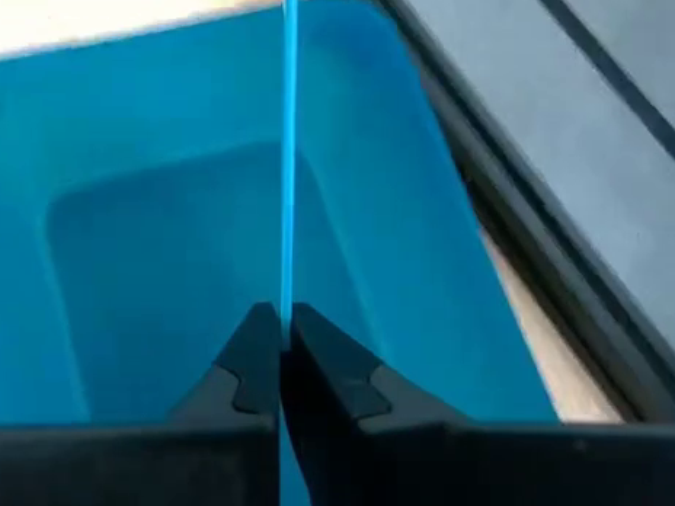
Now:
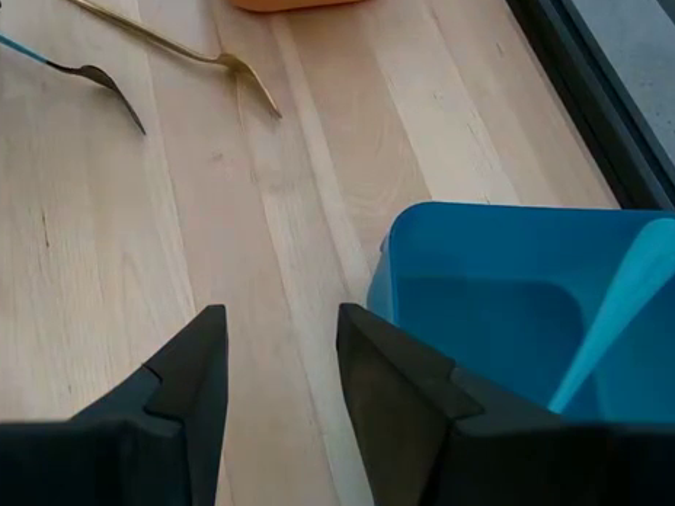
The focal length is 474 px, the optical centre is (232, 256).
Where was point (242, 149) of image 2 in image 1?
out of view
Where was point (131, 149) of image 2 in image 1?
out of view
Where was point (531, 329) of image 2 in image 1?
[258, 205]
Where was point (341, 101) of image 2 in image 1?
out of view
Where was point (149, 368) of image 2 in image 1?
on the gripper
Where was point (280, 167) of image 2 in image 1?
out of view
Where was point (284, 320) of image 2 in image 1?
out of view
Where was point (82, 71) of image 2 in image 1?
out of view
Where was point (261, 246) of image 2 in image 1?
out of view
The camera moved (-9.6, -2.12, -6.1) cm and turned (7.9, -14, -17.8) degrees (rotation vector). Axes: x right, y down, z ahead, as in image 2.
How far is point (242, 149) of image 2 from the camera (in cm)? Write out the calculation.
In image 1: out of view, so can't triangulate
Depth by eye ~ 28.0 cm
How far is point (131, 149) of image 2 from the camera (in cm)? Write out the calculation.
In image 1: out of view, so can't triangulate
Depth by eye ~ 28.1 cm
